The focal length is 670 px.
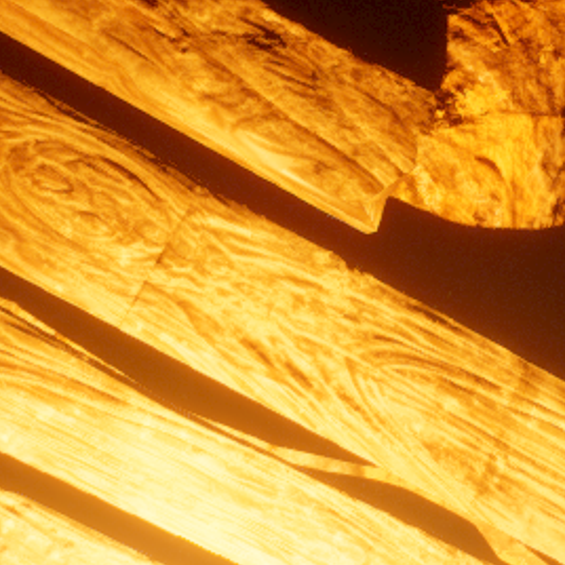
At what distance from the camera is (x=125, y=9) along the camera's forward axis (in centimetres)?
96

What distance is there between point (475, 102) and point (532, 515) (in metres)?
0.66

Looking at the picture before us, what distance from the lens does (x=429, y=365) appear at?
1.02 metres

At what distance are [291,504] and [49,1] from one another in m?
0.79

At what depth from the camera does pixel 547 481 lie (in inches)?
40.8

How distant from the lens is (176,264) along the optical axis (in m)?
0.96

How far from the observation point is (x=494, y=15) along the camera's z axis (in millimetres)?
1140

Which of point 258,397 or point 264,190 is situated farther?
point 264,190

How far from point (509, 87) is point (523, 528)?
2.30 ft

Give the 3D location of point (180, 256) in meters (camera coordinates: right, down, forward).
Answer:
(-0.14, -0.04, 0.96)

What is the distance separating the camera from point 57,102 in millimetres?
950

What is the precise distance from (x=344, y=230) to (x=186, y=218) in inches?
12.2

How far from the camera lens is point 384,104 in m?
1.02

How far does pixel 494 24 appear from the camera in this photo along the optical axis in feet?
3.73

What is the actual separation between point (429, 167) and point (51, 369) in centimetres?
68

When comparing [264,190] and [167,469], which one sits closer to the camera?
[167,469]

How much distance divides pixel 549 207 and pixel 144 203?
2.52ft

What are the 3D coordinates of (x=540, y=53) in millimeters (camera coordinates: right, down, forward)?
(446, -398, 1119)

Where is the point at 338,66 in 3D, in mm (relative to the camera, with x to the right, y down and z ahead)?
(87, -338, 1013)

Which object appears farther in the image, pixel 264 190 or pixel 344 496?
pixel 264 190

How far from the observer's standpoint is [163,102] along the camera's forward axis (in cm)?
96
